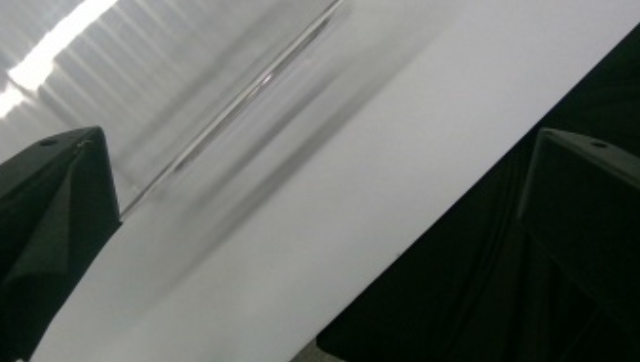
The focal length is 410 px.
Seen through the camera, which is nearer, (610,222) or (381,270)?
(610,222)

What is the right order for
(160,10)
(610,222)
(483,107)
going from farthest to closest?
1. (483,107)
2. (160,10)
3. (610,222)

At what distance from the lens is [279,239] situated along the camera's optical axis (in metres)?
0.218

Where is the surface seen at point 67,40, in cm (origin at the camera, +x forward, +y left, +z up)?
(18.9, 12.2, 6.7)

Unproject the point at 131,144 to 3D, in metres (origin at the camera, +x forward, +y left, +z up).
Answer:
(0.200, 0.094, 0.018)

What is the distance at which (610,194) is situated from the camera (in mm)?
72

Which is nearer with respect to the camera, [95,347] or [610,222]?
[610,222]

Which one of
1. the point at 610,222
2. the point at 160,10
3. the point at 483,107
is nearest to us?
the point at 610,222

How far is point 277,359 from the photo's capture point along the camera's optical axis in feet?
0.744

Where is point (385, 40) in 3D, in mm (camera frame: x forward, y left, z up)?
(212, -34, 73)

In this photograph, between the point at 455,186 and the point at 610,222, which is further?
the point at 455,186

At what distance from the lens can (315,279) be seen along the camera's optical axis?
0.224 m

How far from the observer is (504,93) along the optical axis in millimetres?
226

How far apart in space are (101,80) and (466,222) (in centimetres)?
24.4

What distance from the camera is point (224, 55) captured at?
201 mm

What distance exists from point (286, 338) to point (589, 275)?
177 mm

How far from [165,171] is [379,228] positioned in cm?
11.6

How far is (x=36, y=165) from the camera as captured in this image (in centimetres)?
6.5

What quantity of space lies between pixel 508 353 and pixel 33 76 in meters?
0.351

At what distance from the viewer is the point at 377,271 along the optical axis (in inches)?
9.01

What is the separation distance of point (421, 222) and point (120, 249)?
160mm

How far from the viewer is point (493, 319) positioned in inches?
12.07

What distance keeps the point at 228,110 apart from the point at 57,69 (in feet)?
0.274
